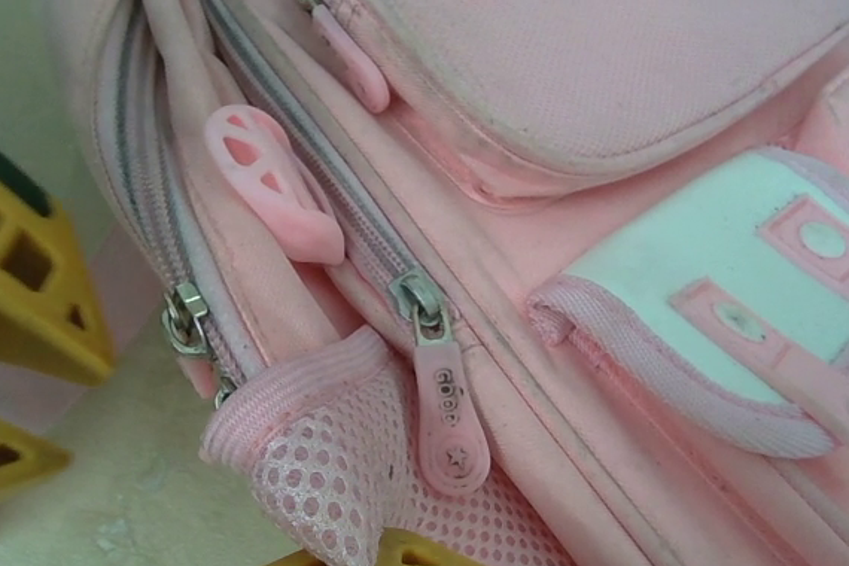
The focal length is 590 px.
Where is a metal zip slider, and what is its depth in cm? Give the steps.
Pixel: (453, 443)
Edges: (425, 277), (460, 495)
Size in pixels = √((460 − 425)² + (495 − 277)²) = 221 px
Physical size ≈ 4.6 cm
Distance = focal length × physical size ÷ size in pixels = 590 × 4.6 ÷ 221 = 12.3 cm
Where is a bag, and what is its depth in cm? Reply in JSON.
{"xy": [499, 262], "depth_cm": 14.2}
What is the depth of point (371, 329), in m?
0.122
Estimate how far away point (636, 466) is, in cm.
12.4
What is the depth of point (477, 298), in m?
0.131
